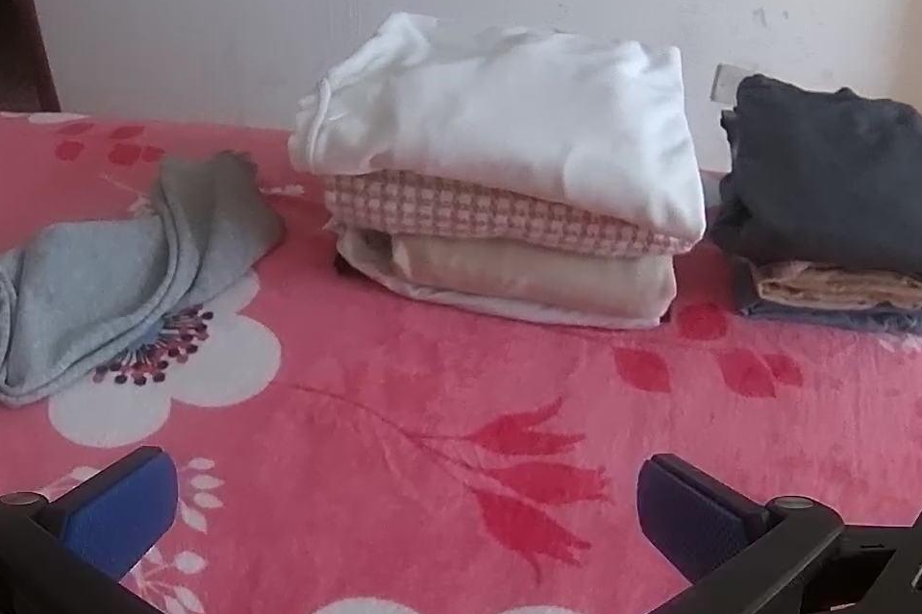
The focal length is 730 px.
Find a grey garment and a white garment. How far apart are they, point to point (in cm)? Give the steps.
Grey garment: pixel (838, 178), depth: about 53.9 cm
White garment: pixel (560, 117), depth: about 49.9 cm
Difference across the image: about 26.2 cm
Depth difference = 53.9 - 49.9 = 4.0 cm
Distance = sqrt(difference across the image^2 + depth difference^2) = sqrt(26.2^2 + 4.0^2) = 26.5 cm
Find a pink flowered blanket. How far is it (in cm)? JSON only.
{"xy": [395, 473], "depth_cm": 47.5}
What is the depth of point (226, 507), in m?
0.45
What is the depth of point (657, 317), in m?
0.56
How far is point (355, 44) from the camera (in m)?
1.48
